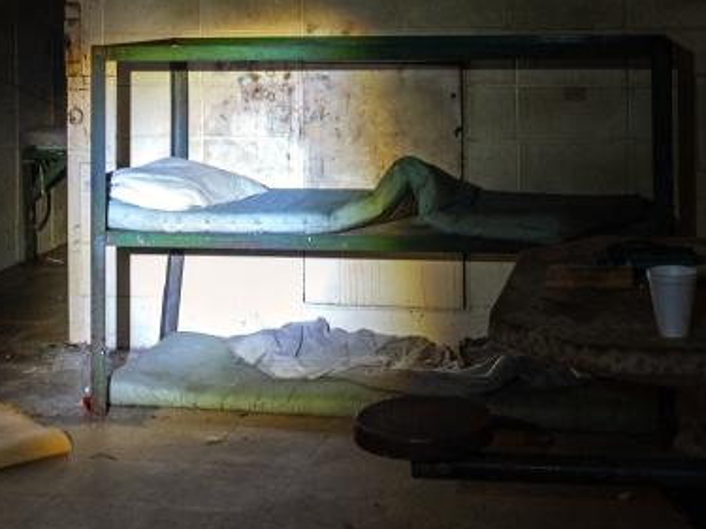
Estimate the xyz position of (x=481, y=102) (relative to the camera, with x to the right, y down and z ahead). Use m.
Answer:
(0.49, -0.63, 5.48)

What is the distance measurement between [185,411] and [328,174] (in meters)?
1.23

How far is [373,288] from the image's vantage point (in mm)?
5572

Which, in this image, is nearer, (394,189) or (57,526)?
(57,526)

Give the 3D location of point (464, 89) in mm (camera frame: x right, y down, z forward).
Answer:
(426, -680, 5477)

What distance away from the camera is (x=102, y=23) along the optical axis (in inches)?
221

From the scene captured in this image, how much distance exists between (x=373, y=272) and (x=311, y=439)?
3.80 ft

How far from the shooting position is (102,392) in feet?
15.7

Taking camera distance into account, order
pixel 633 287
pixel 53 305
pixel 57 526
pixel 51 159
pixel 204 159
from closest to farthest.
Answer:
pixel 633 287, pixel 57 526, pixel 204 159, pixel 53 305, pixel 51 159

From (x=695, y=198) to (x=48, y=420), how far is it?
2553 millimetres

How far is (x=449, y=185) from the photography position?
480cm

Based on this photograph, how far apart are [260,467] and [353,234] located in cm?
85

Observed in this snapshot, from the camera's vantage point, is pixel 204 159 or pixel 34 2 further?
pixel 34 2

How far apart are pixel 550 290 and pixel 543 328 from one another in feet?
1.11

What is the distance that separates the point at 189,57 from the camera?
4910mm

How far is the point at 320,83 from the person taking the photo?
5.54m

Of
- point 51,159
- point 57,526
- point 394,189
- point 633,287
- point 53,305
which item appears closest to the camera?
point 633,287

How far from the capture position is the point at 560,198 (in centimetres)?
494

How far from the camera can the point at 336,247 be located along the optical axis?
462cm

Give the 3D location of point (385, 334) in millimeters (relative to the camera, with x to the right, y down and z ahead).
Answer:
(120, 271, 5565)

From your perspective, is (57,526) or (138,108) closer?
(57,526)

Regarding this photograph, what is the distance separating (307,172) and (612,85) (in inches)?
47.5

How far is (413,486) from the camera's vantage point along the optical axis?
405 centimetres
